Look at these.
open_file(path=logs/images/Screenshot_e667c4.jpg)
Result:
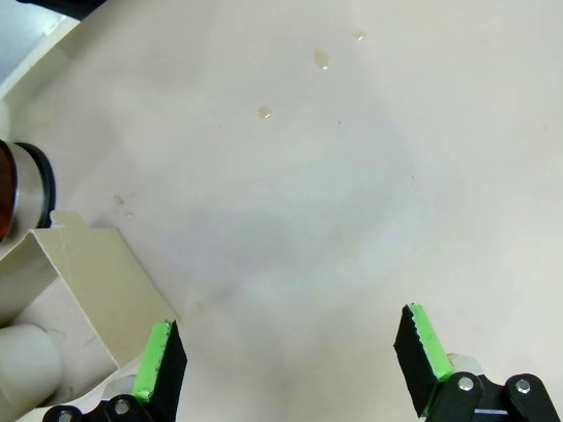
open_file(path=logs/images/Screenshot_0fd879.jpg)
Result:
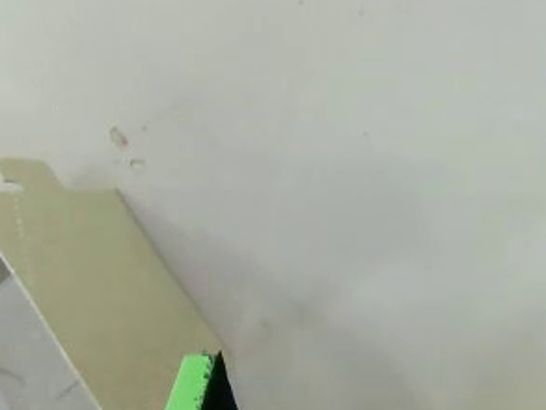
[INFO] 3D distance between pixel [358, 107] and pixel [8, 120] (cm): 15.4
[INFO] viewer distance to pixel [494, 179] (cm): 24.3
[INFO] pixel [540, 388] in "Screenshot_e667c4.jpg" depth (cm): 8.1
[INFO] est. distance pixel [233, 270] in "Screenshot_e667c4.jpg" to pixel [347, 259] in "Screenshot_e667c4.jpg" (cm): 7.7
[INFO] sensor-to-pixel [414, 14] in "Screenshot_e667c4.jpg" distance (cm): 29.2
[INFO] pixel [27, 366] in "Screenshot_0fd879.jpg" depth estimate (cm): 28.7
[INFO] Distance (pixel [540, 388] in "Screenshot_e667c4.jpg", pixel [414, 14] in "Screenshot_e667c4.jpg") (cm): 31.2
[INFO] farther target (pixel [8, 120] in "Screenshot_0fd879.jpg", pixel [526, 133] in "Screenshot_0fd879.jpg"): pixel [8, 120] in "Screenshot_0fd879.jpg"
